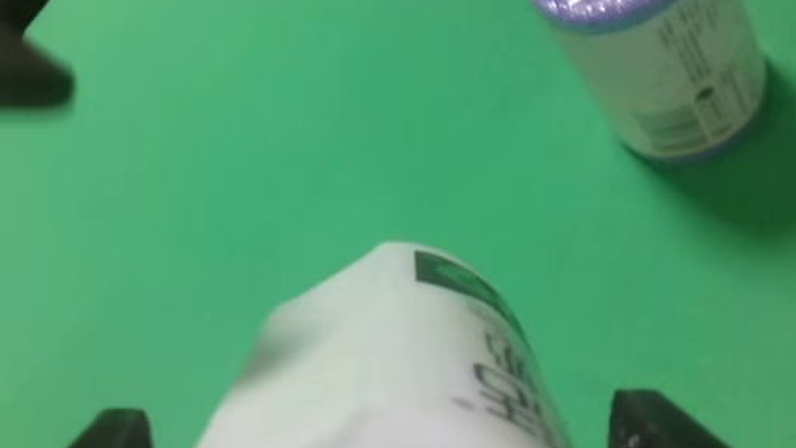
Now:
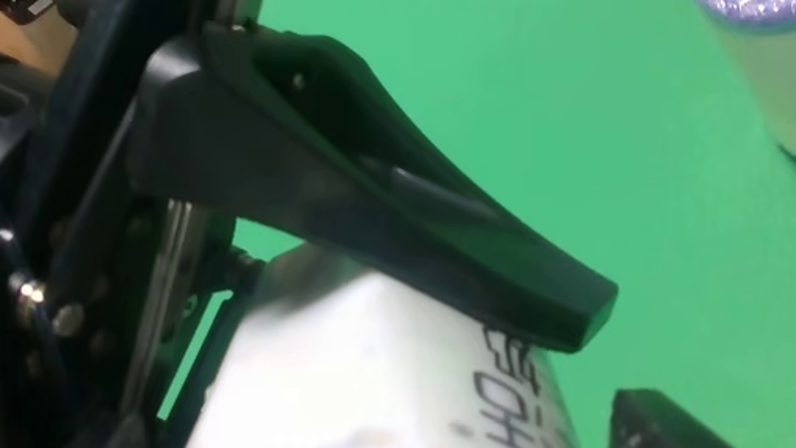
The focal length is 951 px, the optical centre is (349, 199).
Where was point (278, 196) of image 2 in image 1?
moved
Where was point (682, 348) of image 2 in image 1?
[536, 342]
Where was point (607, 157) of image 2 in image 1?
[463, 157]
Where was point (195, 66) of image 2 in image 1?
moved
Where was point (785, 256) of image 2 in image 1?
[629, 248]
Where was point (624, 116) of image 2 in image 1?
[478, 116]
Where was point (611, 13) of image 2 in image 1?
[465, 15]
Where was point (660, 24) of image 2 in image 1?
[510, 25]
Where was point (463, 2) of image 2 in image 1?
[323, 5]
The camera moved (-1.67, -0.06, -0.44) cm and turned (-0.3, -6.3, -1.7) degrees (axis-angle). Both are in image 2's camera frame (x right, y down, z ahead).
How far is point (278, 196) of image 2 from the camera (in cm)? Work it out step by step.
Same point in image 1: it moved, so can't triangulate
Depth ≈ 15.2 cm
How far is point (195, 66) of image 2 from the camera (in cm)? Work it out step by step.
Same point in image 1: it moved, so can't triangulate
Depth ≈ 14.5 cm
